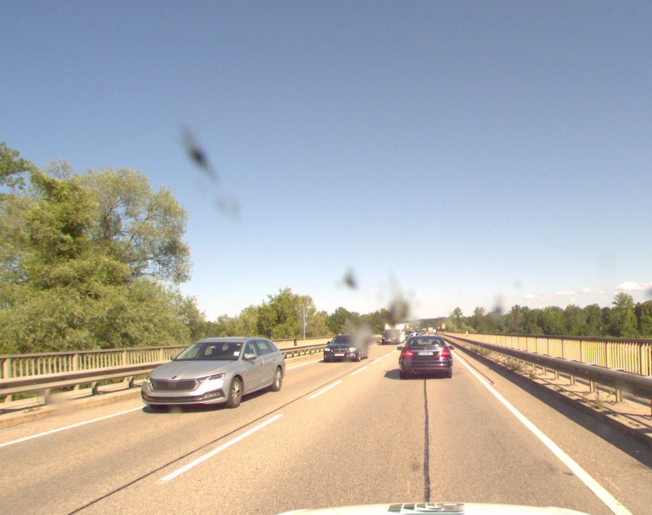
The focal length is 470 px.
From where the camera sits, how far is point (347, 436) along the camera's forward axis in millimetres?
6689

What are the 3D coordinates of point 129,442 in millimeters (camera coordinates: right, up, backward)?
(-2835, -2752, -7330)

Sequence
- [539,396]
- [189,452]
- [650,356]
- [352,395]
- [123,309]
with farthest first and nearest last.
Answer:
[123,309], [352,395], [539,396], [650,356], [189,452]

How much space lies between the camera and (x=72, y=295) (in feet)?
79.8

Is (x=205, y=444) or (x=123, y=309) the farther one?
(x=123, y=309)

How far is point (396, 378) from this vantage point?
15.2m

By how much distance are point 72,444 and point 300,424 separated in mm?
3312

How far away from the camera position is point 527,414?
750 cm

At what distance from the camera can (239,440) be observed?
7.03m

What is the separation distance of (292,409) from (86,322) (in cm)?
1775

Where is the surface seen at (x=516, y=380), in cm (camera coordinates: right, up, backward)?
(571, -358, -1277)

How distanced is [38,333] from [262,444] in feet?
68.0

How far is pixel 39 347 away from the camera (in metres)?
23.5

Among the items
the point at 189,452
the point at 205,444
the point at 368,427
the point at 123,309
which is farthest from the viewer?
the point at 123,309

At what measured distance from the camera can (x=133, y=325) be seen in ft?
93.0

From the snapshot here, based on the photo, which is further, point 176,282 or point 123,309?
point 176,282

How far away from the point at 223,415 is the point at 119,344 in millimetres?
20025

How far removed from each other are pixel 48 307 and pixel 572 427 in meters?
23.4

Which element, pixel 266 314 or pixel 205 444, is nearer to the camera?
pixel 205 444

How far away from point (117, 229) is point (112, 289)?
1005cm

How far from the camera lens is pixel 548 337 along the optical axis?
50.8 feet

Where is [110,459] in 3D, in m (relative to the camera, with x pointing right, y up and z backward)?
(-2.72, -2.62, -6.42)

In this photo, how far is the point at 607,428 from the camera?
5973 mm
